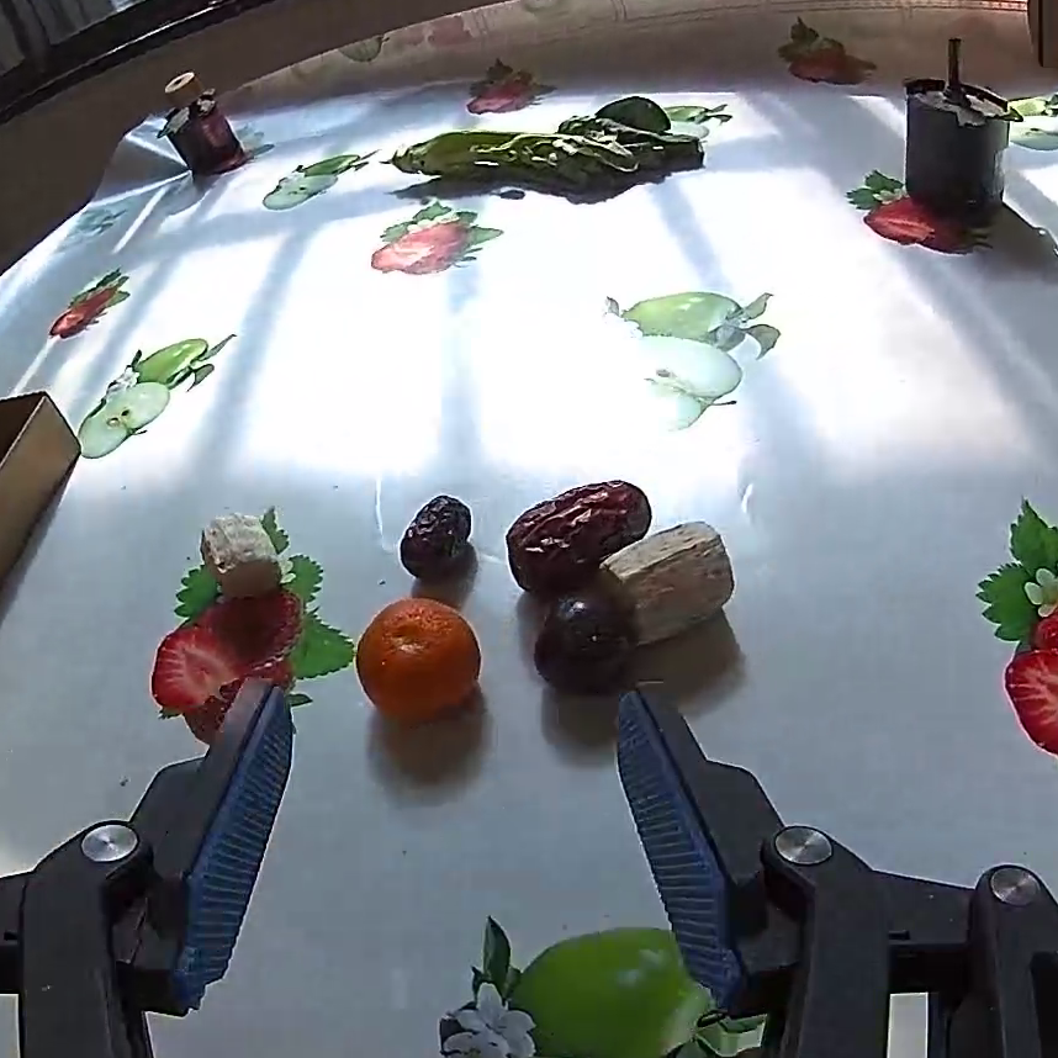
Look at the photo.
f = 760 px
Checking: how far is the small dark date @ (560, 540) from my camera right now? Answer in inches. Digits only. 8
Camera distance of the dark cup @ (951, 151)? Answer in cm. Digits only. 28
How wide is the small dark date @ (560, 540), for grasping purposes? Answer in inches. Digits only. 1
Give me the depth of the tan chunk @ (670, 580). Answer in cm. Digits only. 19
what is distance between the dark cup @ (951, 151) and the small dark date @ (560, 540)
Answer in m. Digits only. 0.29
